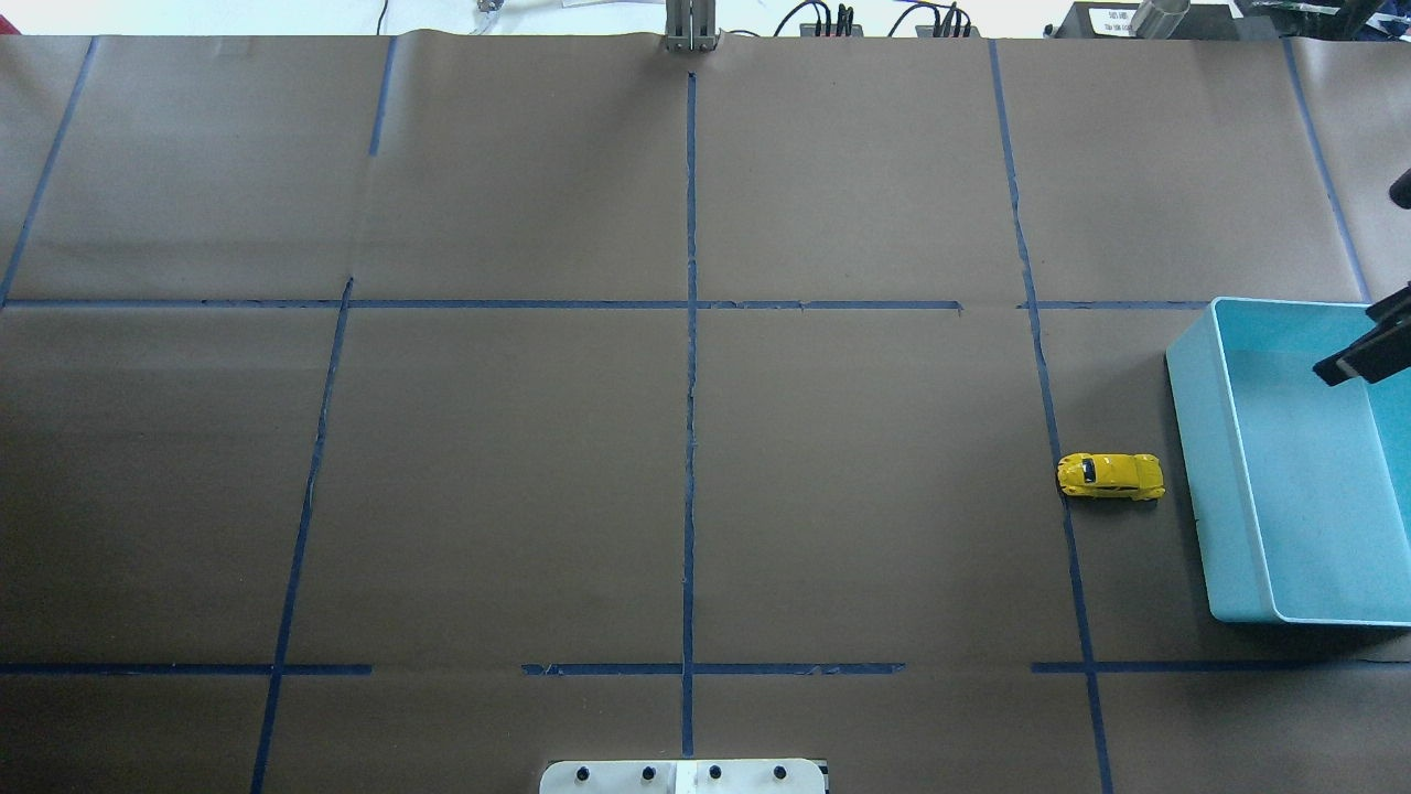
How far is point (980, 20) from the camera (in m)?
1.193
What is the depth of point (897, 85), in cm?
102.1
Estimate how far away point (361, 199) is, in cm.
94.2
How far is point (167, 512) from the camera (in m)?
0.808
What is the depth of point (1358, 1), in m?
1.108
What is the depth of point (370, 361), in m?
0.867
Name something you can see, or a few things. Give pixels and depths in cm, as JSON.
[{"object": "metal cylinder weight", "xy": [1151, 19], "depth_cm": 107.8}, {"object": "aluminium frame post", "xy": [691, 24], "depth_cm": 99.0}]
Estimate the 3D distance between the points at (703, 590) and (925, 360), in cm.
36.0
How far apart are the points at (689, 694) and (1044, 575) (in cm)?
38.0
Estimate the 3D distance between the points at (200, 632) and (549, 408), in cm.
40.4
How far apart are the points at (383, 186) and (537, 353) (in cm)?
30.1
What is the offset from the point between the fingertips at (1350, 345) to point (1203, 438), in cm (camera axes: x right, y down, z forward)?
-2.6, 8.6, 15.3
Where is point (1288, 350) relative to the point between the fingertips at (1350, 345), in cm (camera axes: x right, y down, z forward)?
11.8, -1.0, 22.7
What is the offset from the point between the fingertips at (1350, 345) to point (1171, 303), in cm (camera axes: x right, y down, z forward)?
0.5, -6.6, 26.0
